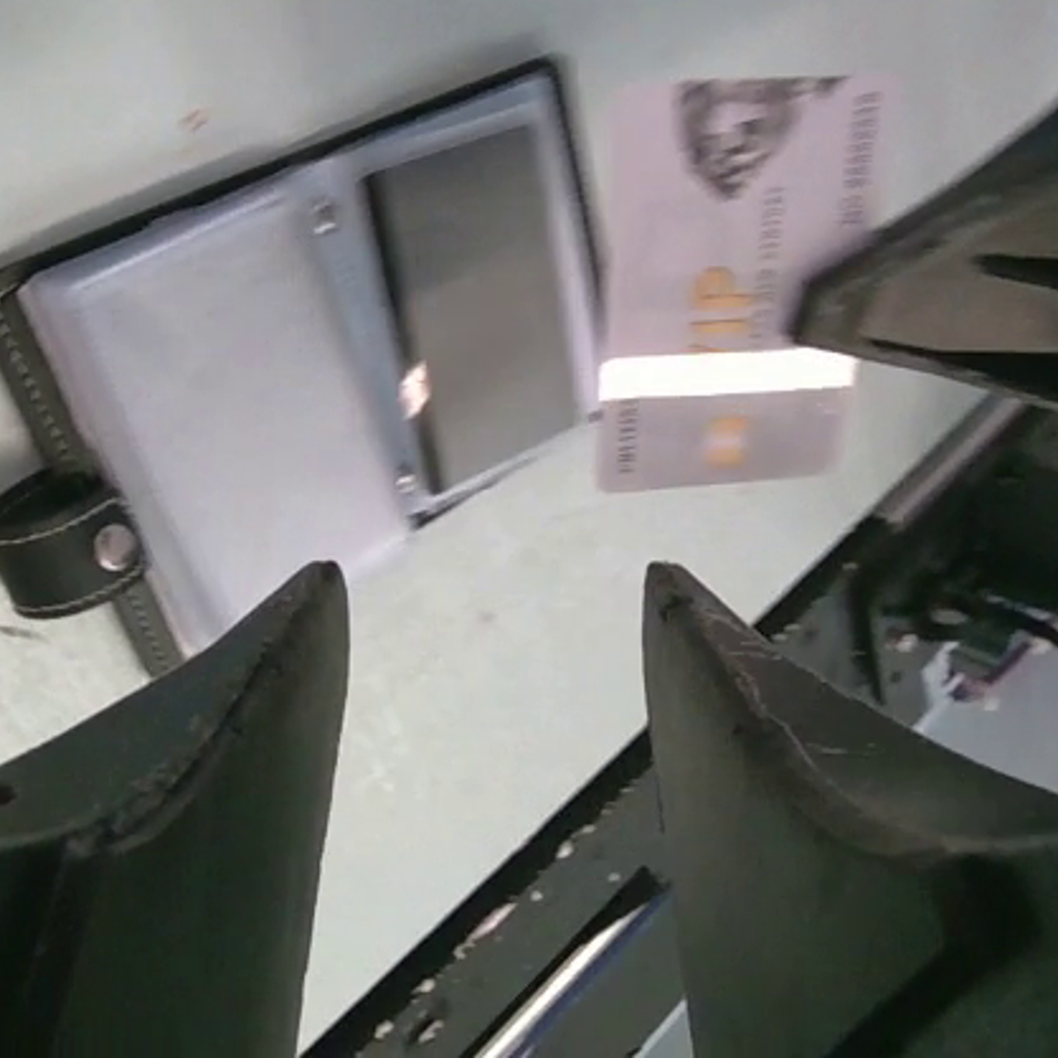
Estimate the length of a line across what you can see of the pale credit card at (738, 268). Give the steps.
Real size ≈ 8.3 cm
Edges: (726, 479), (750, 79)
Size in pixels = sqrt((750 - 726)^2 + (479 - 79)^2) = 401 px
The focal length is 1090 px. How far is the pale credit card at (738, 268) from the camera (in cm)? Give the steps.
Depth = focal length * real size / size in pixels = 1090 * 8.3 / 401 = 22.6 cm
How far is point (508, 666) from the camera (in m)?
0.336
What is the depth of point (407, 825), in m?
0.325
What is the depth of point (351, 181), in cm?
24.6
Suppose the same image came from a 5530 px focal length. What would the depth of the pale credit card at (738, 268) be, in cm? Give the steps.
Depth = focal length * real size / size in pixels = 5530 * 8.3 / 401 = 114.5 cm
